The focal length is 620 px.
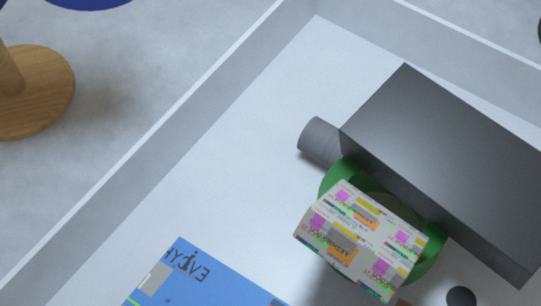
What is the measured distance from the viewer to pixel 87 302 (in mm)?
535

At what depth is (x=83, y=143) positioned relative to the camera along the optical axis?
625 millimetres

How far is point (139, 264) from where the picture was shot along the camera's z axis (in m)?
0.552

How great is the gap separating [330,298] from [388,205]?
106mm

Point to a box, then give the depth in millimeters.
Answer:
(452, 169), 481 millimeters

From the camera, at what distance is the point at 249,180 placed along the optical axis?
59.6cm

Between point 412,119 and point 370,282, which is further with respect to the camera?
point 412,119

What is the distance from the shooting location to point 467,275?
0.542m

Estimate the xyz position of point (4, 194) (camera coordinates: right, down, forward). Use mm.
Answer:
(-254, 39, 596)

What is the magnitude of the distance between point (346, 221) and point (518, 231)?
0.413ft

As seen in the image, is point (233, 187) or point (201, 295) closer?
point (201, 295)

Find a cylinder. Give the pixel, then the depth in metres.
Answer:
(320, 141), 0.577 metres

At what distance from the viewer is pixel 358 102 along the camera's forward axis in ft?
2.104

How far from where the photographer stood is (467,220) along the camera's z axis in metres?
0.463

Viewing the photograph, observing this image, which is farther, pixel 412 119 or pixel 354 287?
pixel 354 287

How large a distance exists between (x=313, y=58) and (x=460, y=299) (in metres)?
0.291

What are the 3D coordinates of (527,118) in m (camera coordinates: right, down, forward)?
(0.257, -0.034, 0.622)

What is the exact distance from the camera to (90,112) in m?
0.644

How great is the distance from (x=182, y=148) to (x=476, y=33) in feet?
1.150
